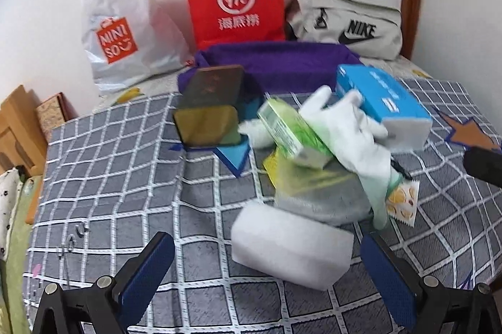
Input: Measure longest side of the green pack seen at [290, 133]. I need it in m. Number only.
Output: 0.088
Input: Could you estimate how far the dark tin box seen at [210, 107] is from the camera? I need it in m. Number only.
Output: 0.235
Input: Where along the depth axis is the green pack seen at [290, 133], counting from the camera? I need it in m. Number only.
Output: 0.192
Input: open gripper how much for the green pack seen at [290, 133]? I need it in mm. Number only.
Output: 38
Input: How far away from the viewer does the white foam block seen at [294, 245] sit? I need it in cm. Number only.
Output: 13.4
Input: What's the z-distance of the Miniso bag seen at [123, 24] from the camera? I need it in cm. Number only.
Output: 30.8
